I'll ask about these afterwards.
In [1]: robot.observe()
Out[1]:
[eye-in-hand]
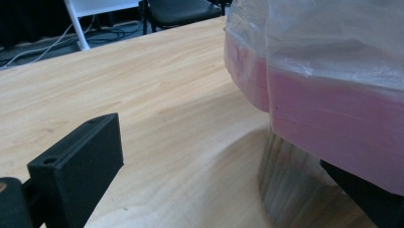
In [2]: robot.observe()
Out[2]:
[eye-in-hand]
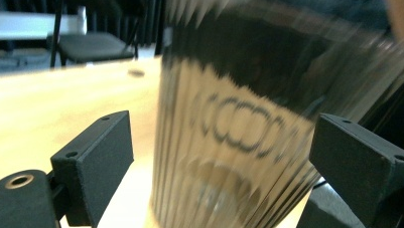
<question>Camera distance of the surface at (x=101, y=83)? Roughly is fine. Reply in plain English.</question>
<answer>From the look of it, the surface at (x=101, y=83) is 52 cm from the camera.</answer>
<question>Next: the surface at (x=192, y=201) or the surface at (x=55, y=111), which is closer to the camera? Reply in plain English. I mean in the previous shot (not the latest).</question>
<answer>Depth-wise, of the surface at (x=192, y=201) and the surface at (x=55, y=111), the nearer is the surface at (x=192, y=201).</answer>
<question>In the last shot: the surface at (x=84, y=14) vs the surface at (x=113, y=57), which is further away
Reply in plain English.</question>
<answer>Comparing the surface at (x=113, y=57) and the surface at (x=84, y=14), the more distant object is the surface at (x=84, y=14).</answer>
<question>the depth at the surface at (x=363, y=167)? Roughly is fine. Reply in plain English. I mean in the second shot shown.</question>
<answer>The estimated depth of the surface at (x=363, y=167) from the camera is 7 cm.</answer>
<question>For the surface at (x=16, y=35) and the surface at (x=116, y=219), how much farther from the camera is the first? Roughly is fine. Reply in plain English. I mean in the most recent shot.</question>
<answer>The difference in camera distance, the surface at (x=16, y=35) minus the surface at (x=116, y=219), is 126 cm.</answer>
